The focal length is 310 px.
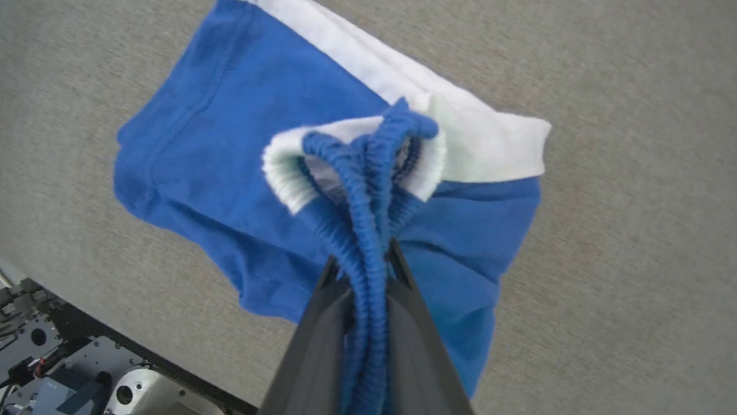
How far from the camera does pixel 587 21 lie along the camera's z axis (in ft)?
0.557

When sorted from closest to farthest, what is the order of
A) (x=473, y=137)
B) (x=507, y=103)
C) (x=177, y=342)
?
(x=473, y=137) < (x=507, y=103) < (x=177, y=342)

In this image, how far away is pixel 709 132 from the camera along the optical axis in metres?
0.175

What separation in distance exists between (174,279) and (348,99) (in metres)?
0.155

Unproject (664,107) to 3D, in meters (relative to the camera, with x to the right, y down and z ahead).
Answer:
(0.174, -0.059, 0.173)

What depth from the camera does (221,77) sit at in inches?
6.28

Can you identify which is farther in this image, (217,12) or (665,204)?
(665,204)

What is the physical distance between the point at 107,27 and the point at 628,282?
0.336 m

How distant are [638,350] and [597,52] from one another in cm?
17.9

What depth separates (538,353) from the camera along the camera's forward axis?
183 mm

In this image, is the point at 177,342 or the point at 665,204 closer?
the point at 665,204

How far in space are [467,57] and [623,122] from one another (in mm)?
98

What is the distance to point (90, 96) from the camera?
0.170 metres

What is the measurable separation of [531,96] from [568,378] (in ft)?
0.556

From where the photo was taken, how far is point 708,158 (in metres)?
0.175

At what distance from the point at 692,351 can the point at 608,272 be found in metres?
0.082

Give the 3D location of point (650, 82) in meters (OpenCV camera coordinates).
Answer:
(0.165, -0.073, 0.172)

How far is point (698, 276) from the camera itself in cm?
17.9

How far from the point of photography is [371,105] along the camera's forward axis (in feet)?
0.520

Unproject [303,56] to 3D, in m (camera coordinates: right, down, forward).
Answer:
(-0.034, -0.079, 0.159)

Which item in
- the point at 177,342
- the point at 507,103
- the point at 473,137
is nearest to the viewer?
the point at 473,137

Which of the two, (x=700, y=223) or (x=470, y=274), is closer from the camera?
(x=470, y=274)

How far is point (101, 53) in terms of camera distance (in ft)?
0.546
